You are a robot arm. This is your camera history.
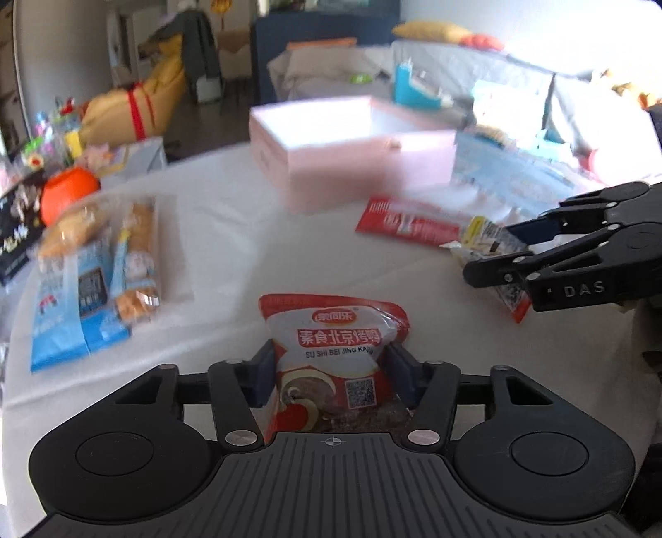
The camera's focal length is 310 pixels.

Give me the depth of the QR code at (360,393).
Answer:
I'd say 4.9in.
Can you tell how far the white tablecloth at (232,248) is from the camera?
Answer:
I'd say 9.9in.
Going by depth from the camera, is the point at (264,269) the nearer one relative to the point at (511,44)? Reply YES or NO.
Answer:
YES
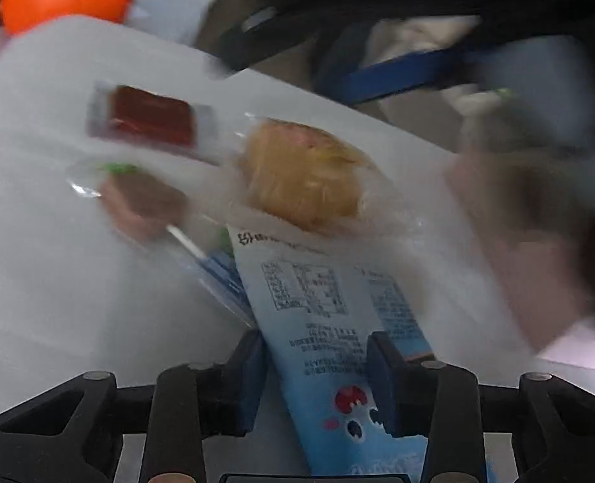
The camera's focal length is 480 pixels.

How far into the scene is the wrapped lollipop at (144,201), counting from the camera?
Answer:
The camera is 7.2in from the wrapped lollipop at (144,201).
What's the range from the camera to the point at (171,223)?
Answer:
7.3in, roughly.
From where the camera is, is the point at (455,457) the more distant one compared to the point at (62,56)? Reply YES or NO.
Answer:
NO
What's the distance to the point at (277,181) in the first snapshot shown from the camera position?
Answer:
Close to 12.0in.
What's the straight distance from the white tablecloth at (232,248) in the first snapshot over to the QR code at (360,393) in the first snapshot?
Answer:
~6.9in
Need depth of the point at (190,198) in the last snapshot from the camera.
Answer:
It's about 8.2in away.
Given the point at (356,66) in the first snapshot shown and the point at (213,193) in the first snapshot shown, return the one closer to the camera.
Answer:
Looks like the point at (213,193) in the first snapshot shown.
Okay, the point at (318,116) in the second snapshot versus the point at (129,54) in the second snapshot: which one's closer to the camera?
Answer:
Closer: the point at (129,54) in the second snapshot
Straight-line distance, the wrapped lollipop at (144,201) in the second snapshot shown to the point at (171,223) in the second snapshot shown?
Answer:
~0.6in
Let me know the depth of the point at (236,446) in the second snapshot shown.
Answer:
The camera is 5.3in from the point at (236,446) in the second snapshot shown.
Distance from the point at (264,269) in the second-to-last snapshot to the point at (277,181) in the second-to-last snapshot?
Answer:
4.5in
